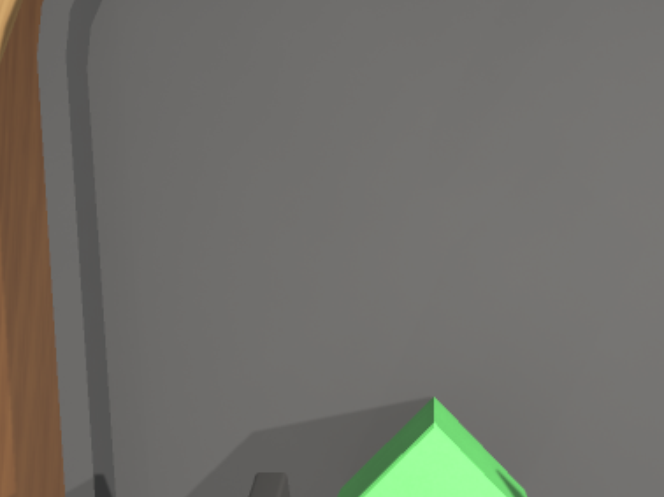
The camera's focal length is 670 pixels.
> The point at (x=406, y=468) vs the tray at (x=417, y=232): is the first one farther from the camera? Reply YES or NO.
NO
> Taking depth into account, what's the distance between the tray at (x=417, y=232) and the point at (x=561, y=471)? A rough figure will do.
The actual distance between the tray at (x=417, y=232) and the point at (x=561, y=471) is close to 7 centimetres.
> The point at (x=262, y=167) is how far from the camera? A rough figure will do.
The point at (x=262, y=167) has a depth from the camera of 18 centimetres.
